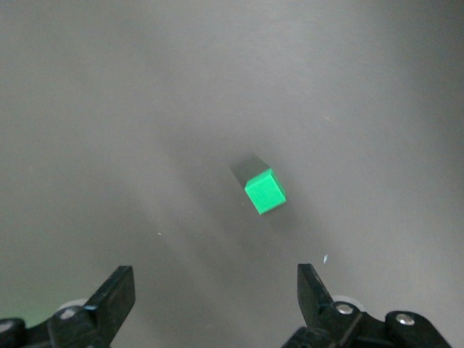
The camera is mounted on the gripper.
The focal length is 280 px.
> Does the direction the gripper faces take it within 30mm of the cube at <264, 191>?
no
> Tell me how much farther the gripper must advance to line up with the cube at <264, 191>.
The forward offset of the cube at <264, 191> from the gripper's fingertips along the approach axis is 15.6cm.
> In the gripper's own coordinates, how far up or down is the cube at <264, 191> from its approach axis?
The gripper's vertical error to the cube at <264, 191>, expressed in its own frame, is 3.2cm up.
